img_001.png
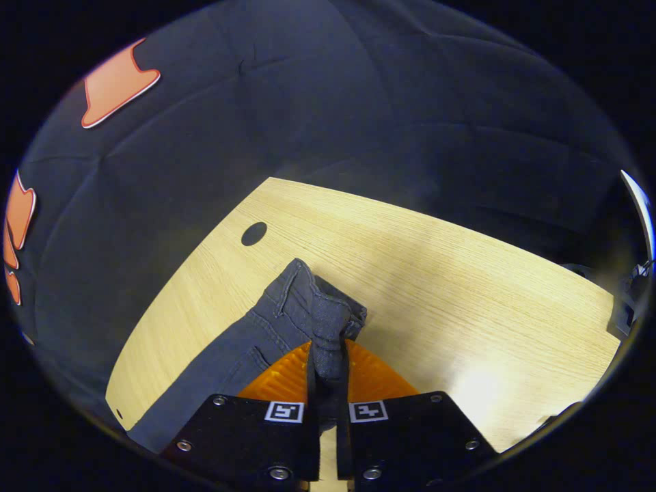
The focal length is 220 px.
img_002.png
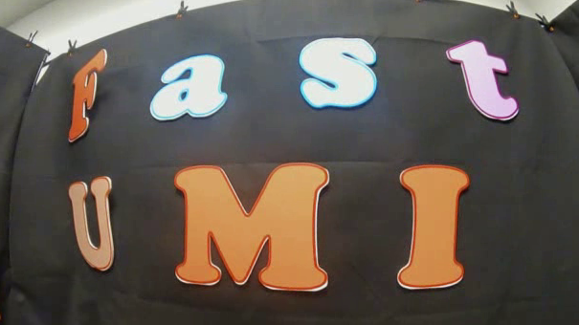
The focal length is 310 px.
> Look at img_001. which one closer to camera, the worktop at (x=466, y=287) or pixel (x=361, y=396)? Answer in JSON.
{"estimate": "pixel (x=361, y=396)"}
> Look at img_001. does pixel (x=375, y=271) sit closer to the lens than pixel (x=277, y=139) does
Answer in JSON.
{"estimate": true}
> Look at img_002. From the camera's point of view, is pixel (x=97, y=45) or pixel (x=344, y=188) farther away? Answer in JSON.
{"estimate": "pixel (x=97, y=45)"}
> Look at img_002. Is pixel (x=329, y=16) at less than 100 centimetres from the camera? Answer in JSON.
{"estimate": true}
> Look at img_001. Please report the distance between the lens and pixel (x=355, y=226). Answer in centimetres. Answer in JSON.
{"estimate_cm": 29.4}
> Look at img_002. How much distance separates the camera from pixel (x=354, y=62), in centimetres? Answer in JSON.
{"estimate_cm": 76.0}
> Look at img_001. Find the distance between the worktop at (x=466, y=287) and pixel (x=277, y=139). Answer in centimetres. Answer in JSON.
{"estimate_cm": 48.8}
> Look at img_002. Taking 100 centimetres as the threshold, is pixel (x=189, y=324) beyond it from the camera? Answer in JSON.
{"estimate": false}
